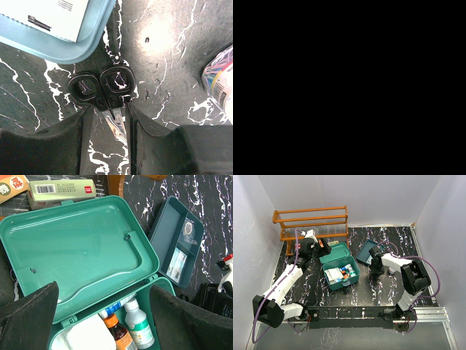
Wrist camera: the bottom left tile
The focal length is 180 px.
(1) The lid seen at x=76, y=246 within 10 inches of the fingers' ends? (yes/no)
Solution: Yes
